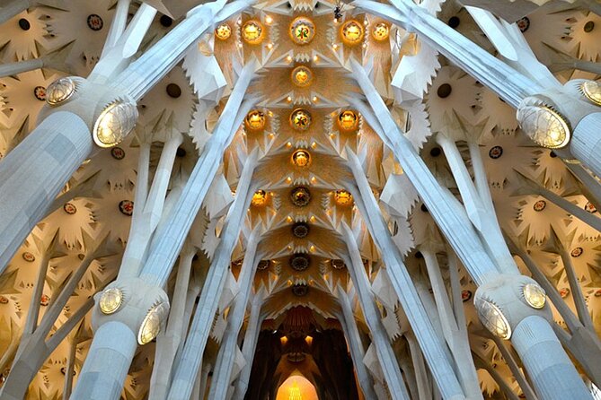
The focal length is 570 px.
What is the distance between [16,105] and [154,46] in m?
6.60

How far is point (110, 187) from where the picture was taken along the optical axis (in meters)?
14.7

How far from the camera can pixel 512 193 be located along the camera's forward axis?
49.1 feet

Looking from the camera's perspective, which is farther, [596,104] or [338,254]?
[338,254]

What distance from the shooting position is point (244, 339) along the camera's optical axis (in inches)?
854

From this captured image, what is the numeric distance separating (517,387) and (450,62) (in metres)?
13.1

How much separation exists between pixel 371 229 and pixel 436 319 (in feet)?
13.2

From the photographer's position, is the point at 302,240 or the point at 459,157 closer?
the point at 459,157

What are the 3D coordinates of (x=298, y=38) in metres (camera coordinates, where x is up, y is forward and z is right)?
(5.36, 18.75, -0.06)

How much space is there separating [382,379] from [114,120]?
1510 centimetres

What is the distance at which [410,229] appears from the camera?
14898 mm

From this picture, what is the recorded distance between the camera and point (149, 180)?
13.8 metres

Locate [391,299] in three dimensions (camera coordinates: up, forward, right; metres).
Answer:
(-3.07, 17.55, 2.81)

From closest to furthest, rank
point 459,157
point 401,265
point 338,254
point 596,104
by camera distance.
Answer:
point 596,104
point 459,157
point 401,265
point 338,254

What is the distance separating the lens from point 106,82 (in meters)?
8.07

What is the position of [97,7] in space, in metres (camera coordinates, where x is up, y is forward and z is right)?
(4.15, 12.22, -4.38)

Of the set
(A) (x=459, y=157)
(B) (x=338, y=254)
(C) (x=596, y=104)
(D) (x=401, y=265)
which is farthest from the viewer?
(B) (x=338, y=254)

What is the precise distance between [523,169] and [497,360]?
8523 millimetres

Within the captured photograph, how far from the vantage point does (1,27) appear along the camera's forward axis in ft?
43.2

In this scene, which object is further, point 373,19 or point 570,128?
point 373,19

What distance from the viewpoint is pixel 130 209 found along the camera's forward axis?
50.1 ft

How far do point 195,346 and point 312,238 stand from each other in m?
10.8

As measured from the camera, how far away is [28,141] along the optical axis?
6.38m
